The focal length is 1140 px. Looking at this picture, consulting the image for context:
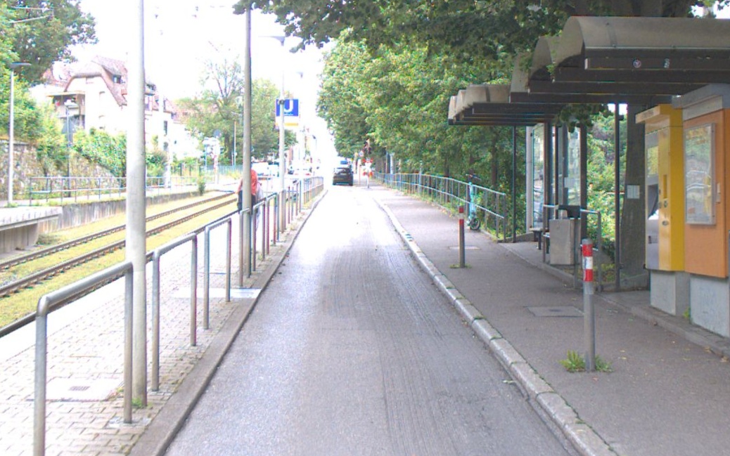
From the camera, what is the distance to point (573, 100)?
544 inches

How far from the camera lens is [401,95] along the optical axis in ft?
124

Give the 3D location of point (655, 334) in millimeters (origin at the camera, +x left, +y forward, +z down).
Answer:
(-2606, 10223, 908)

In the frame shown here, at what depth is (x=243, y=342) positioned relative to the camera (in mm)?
10162

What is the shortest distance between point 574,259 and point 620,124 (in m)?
4.21

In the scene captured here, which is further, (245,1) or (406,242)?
(406,242)

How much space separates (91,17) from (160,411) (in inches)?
2440

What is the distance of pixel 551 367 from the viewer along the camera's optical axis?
8.71 m

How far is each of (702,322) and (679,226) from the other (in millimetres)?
1126

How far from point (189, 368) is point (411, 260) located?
11.2 metres

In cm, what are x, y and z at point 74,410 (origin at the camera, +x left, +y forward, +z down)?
(179, 709, 107)

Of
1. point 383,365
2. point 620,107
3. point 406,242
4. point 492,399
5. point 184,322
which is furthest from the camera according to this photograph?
point 406,242

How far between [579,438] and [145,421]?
2.52m

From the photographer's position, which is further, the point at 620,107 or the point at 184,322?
the point at 620,107

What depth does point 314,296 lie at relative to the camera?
13935 millimetres

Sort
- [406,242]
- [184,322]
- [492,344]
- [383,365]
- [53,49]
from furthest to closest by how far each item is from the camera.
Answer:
1. [53,49]
2. [406,242]
3. [184,322]
4. [492,344]
5. [383,365]

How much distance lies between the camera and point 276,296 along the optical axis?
13991mm

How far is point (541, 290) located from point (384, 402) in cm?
675

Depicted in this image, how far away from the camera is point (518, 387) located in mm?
8438

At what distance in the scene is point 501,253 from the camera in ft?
65.7

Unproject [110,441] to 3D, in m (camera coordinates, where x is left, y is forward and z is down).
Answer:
(1.40, 6.31, 1.12)

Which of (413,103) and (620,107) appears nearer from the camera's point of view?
(620,107)

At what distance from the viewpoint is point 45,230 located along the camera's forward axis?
120 ft
